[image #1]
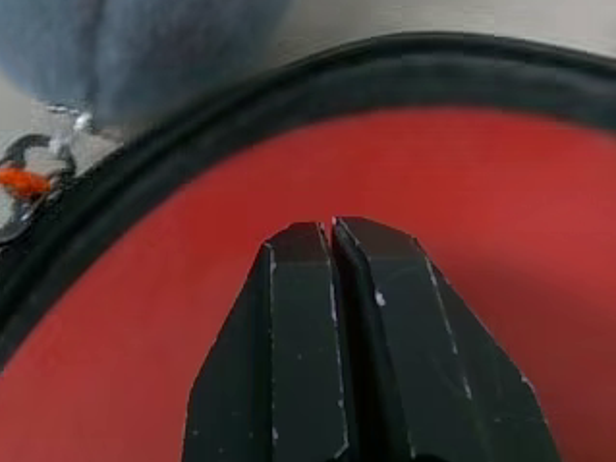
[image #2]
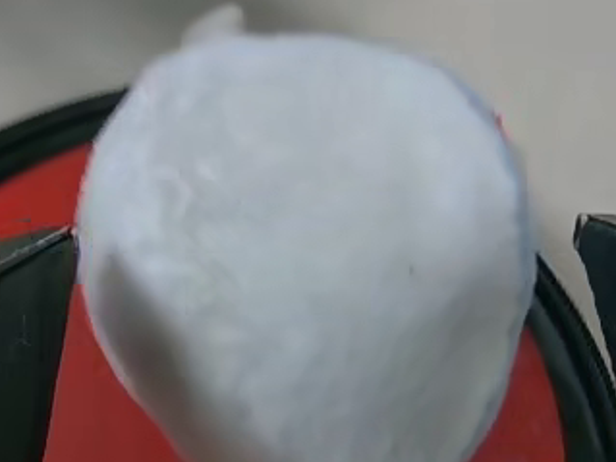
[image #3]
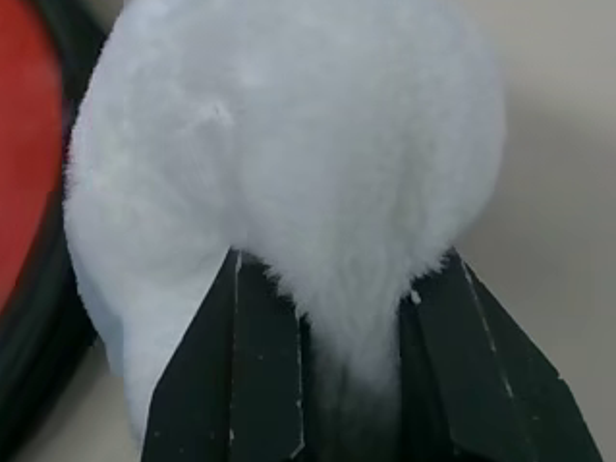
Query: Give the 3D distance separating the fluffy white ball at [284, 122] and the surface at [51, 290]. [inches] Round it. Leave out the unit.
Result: 4
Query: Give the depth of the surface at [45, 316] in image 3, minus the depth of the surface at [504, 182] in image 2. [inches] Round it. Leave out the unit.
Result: 2
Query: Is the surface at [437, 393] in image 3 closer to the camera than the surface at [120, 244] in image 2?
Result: yes
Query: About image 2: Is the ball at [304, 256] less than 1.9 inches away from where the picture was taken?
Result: no
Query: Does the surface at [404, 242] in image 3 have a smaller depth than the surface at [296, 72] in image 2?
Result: yes
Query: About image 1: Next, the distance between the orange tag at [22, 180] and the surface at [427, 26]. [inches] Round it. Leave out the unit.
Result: 4
